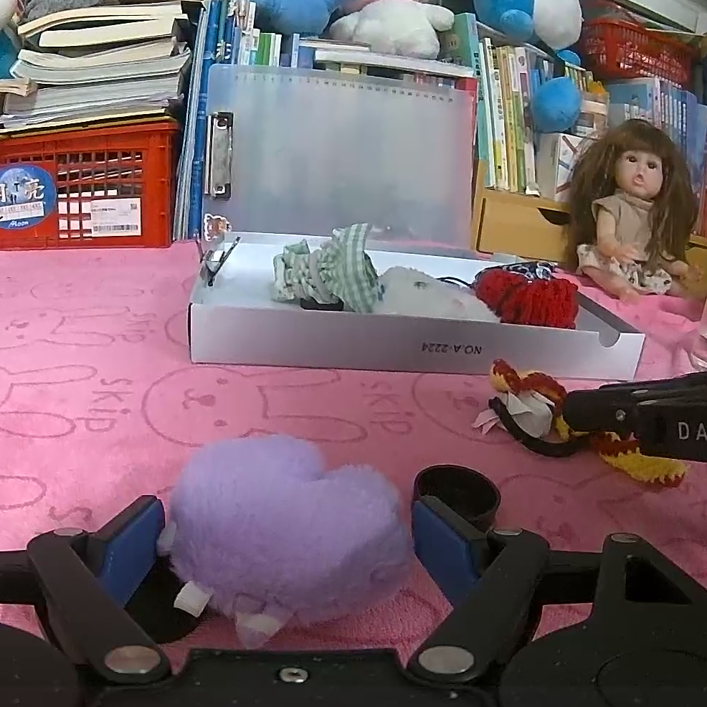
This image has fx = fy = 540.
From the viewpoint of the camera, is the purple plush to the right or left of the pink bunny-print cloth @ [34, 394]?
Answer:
Right
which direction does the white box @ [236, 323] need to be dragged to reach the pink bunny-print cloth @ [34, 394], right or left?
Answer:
Left
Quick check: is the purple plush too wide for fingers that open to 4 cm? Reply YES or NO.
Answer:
YES
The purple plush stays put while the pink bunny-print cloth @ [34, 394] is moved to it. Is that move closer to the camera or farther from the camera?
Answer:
Closer
